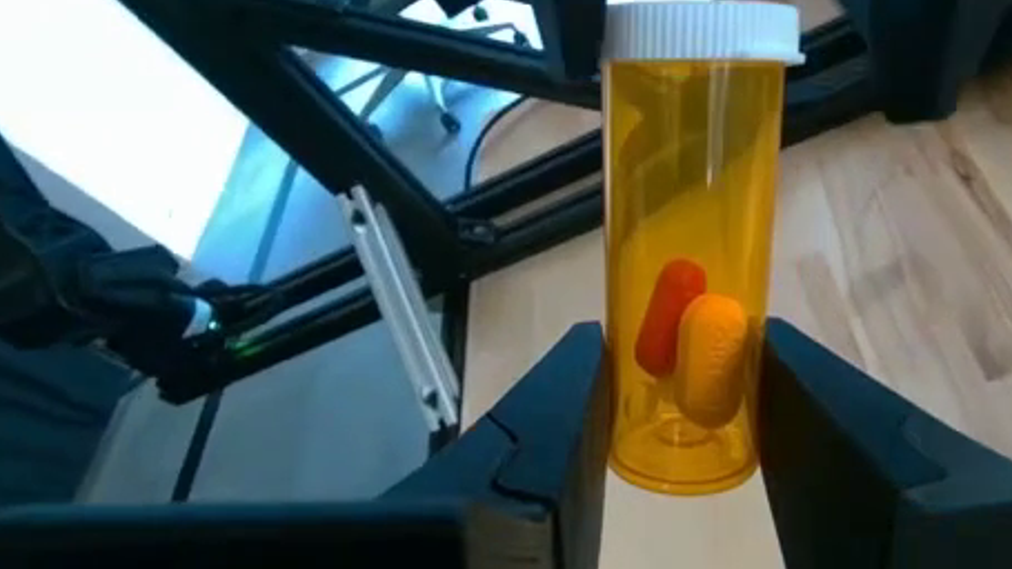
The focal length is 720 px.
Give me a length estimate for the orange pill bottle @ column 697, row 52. 63 millimeters
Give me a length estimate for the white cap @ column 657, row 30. 25 millimeters
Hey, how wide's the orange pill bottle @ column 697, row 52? 22 millimeters
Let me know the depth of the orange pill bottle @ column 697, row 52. 88 millimeters
